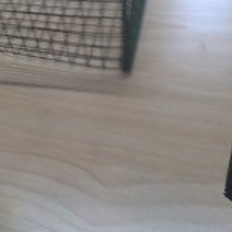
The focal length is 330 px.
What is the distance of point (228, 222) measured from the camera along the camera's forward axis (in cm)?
18.6

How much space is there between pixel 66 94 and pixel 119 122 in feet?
0.16

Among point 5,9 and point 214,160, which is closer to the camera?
point 214,160

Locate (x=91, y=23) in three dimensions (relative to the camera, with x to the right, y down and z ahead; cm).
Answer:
(-2.4, -8.5, 29.9)

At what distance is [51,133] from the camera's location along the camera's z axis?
0.22 meters

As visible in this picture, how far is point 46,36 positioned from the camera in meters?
0.29

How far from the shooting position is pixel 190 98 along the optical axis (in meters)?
0.24

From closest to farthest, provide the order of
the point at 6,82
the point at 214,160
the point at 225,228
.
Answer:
the point at 225,228
the point at 214,160
the point at 6,82

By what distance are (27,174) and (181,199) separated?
0.305ft

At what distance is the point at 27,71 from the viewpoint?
0.26 metres

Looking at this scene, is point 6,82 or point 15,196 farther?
point 6,82

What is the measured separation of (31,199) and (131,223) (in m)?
0.06

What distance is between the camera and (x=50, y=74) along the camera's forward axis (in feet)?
0.85

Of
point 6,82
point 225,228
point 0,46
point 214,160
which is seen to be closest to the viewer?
point 225,228

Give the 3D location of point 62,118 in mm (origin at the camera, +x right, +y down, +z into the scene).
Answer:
(-39, 2, 230)

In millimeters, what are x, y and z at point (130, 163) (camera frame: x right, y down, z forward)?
(8, 30, 208)

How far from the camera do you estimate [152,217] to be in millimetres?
187

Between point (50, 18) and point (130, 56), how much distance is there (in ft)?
0.33

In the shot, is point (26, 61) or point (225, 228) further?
point (26, 61)

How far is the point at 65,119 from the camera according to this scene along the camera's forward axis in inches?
9.04

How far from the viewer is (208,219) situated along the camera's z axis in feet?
0.61

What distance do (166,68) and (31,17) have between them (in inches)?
5.59

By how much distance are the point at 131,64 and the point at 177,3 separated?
0.09m
